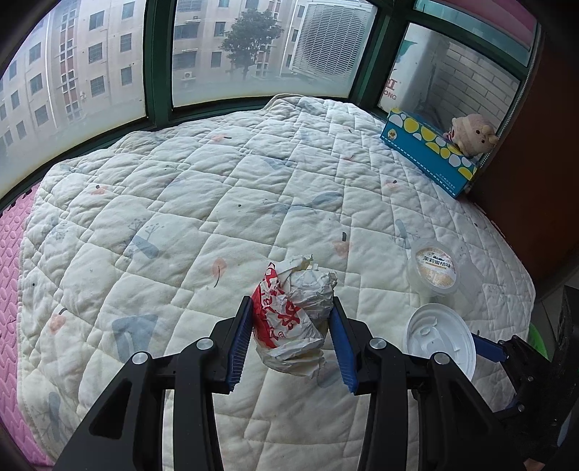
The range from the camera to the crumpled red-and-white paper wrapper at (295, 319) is 10 centimeters.
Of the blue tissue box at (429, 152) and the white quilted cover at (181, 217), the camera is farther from the blue tissue box.
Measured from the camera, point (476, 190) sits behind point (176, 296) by 21 centimeters.
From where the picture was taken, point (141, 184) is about 23 centimeters away.
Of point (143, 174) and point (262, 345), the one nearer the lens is point (262, 345).
